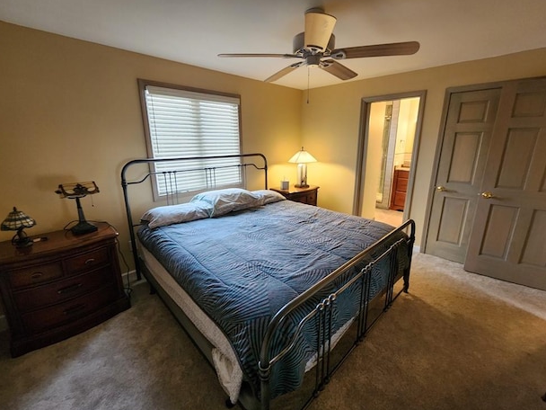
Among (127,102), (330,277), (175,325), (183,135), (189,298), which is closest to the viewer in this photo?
(330,277)

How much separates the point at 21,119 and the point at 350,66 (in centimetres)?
335

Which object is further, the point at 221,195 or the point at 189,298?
the point at 221,195

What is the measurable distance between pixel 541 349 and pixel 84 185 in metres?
3.98

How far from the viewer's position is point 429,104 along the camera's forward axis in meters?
3.06

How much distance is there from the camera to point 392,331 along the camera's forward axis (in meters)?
2.03

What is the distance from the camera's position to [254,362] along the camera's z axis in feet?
3.79

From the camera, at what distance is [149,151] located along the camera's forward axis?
109 inches

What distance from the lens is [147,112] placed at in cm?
270

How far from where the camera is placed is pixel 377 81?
3.45 m

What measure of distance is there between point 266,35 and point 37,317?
117 inches

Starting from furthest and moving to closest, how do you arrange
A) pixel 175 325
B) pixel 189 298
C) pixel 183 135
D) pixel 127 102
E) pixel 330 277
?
pixel 183 135
pixel 127 102
pixel 175 325
pixel 189 298
pixel 330 277

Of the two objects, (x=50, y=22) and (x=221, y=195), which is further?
(x=221, y=195)

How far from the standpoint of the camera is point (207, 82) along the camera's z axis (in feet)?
10.2

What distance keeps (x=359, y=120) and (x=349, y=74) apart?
1685 mm

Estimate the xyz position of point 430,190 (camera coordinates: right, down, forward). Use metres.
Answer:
(2.14, -0.20, 3.21)

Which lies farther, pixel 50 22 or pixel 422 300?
pixel 422 300

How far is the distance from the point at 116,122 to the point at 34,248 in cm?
135

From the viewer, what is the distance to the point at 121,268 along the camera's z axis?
277 cm

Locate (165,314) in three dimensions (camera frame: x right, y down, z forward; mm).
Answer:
(-1011, 1032, 2312)

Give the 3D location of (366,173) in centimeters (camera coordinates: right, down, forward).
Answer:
(161, -55, 409)

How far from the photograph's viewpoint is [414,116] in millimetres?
5420

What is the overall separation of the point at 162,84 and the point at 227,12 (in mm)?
1331
